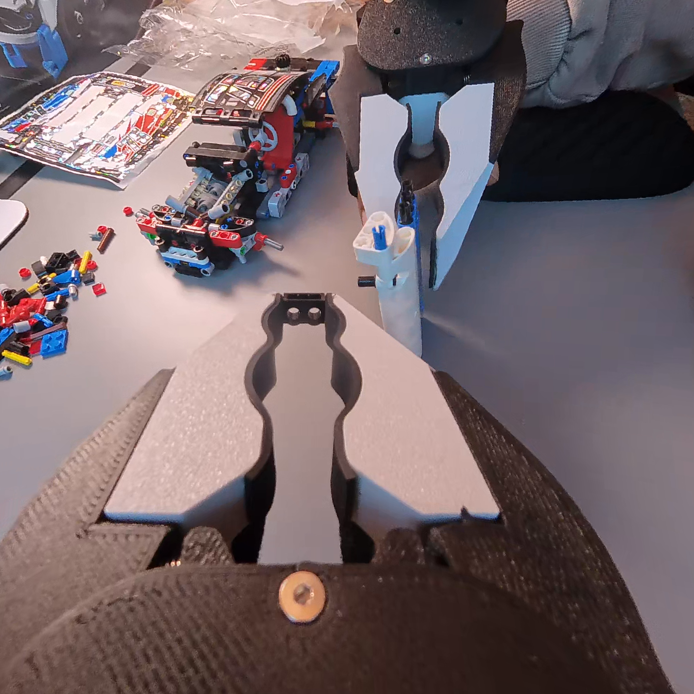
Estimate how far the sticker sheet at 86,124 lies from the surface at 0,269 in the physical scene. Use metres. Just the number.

0.190

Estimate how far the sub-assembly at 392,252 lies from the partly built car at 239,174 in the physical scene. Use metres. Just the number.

0.179

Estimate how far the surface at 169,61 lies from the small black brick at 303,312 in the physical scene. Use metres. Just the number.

0.508

